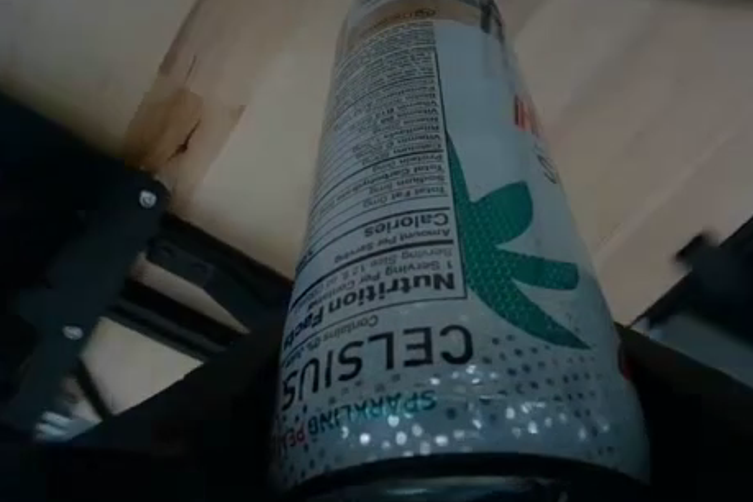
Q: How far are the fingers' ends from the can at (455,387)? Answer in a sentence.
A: The distance from the fingertips to the can is 43 millimetres.
